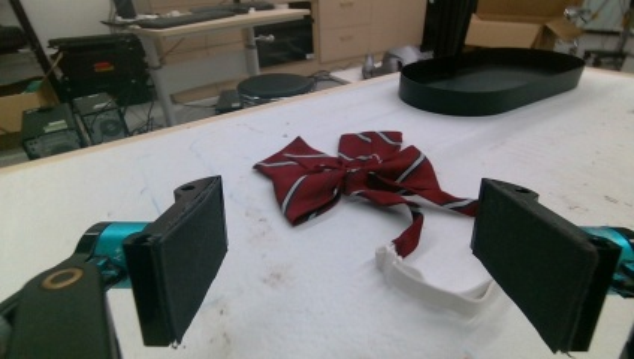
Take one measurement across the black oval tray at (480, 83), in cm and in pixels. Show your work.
Actual size ≈ 24.8 cm
Edge pixels: (399, 93), (582, 70)
Apparent size = sqrt((582 - 399)^2 + (93 - 70)^2) = 184 px
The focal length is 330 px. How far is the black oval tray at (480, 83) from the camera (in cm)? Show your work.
Depth = focal length * actual size / apparent size = 330 * 24.8 / 184 = 44.5 cm
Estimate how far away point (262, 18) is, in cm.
143.1
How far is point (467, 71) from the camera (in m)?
0.540
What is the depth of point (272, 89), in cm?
124.1
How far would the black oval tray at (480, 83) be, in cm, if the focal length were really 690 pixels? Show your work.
Depth = focal length * actual size / apparent size = 690 * 24.8 / 184 = 93.0 cm
